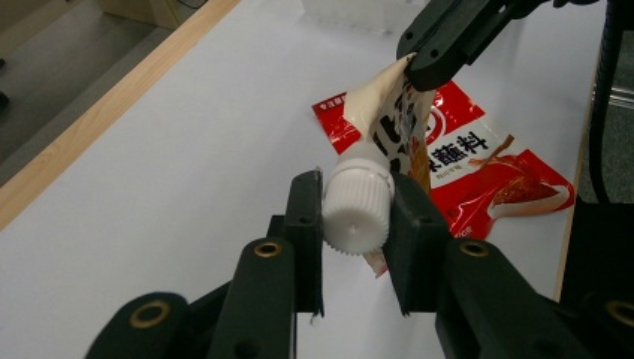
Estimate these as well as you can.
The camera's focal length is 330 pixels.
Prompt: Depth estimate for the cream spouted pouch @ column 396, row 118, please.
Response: Approximately 13.5cm

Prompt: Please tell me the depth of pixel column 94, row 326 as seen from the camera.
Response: Approximately 27.7cm

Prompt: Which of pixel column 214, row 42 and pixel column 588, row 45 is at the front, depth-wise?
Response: Pixel column 588, row 45

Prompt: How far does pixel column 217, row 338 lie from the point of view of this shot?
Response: Approximately 4.9cm

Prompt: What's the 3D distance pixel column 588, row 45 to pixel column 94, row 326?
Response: Approximately 58.8cm

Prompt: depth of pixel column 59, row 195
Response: Approximately 35.8cm

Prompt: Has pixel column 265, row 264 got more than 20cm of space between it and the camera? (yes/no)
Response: No

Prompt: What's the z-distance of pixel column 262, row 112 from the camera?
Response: Approximately 38.5cm

